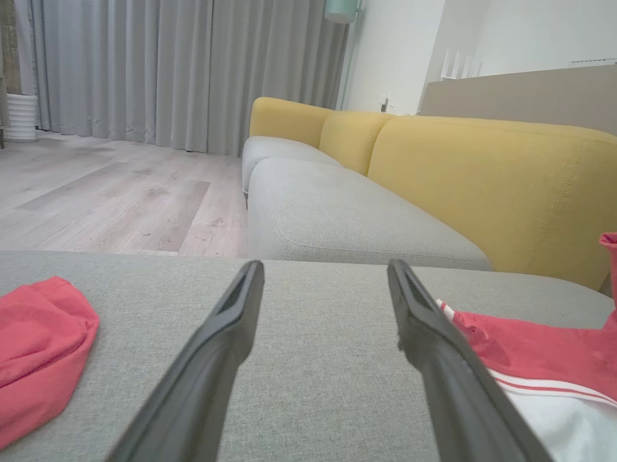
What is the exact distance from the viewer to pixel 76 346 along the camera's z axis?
225 millimetres

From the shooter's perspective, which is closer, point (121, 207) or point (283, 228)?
point (283, 228)

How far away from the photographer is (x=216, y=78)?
129.98 inches

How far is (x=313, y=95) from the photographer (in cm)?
353.4

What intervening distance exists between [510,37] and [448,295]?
1.70 metres

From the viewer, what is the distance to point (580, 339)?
30.9cm

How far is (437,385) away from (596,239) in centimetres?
91.4

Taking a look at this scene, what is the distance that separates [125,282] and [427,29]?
84.28 inches

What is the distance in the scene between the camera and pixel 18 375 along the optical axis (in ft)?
0.61

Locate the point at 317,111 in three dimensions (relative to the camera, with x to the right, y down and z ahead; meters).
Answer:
(0.083, -1.021, 2.741)

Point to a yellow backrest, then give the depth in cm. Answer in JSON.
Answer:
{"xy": [490, 172], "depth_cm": 86.1}

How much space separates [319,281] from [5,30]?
11.079 ft

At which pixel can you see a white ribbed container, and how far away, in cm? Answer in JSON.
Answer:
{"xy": [21, 117], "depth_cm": 245.3}

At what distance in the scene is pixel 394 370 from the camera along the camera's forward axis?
25.8 centimetres

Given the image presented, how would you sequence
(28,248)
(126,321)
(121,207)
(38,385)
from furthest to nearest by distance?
(121,207)
(28,248)
(126,321)
(38,385)

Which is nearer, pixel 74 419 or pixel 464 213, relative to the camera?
pixel 74 419

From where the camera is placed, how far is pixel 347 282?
0.41m

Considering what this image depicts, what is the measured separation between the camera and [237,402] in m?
0.21

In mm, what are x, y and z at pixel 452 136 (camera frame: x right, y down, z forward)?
(492, -324, 1060)
